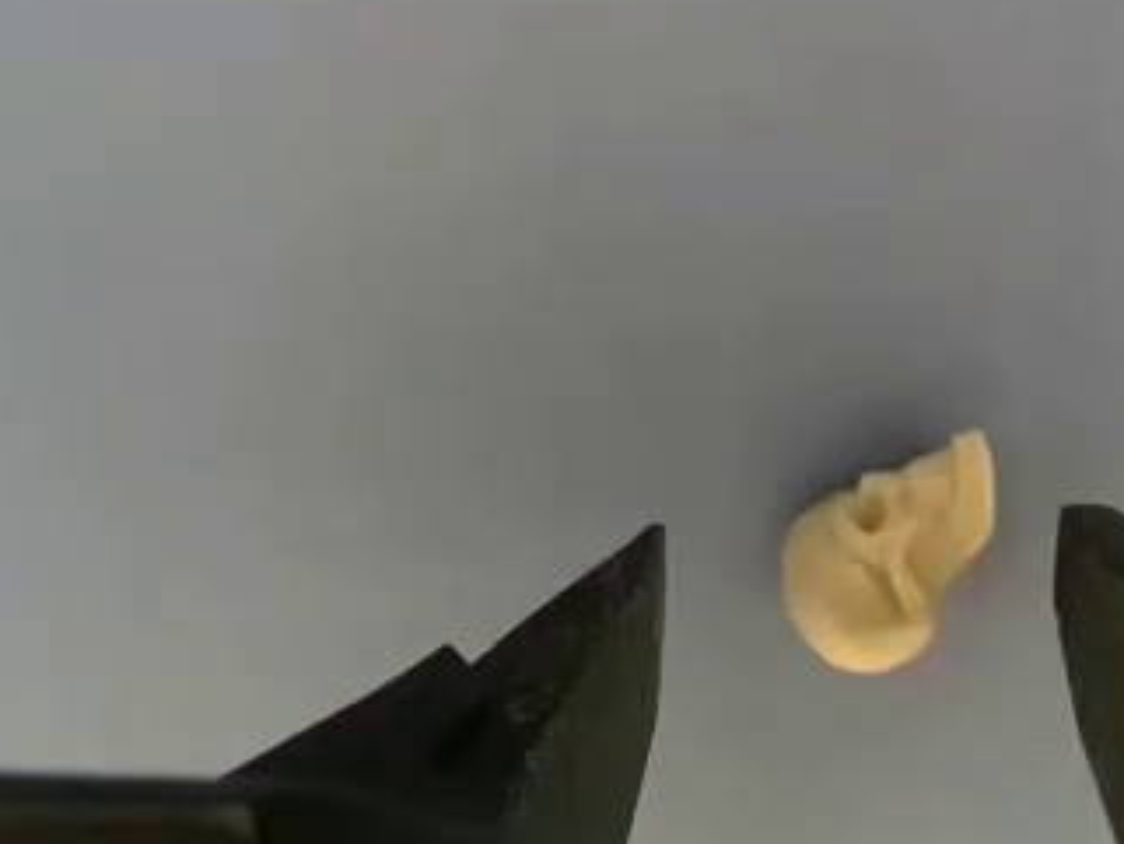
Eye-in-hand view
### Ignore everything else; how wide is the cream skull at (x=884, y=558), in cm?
2.1 cm

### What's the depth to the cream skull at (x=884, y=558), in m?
0.103 m

